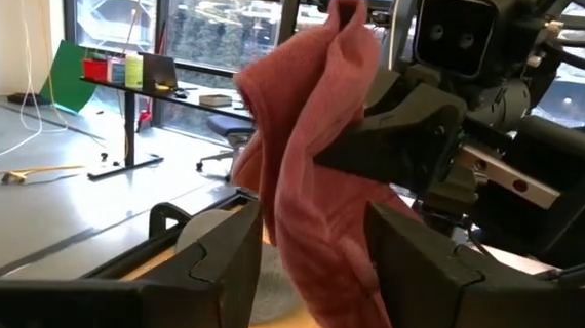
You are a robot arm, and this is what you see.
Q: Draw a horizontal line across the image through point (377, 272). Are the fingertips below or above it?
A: Above
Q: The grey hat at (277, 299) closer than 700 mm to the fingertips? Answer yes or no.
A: Yes
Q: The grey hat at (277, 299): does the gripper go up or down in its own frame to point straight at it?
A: Down
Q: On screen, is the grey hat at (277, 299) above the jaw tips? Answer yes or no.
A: No
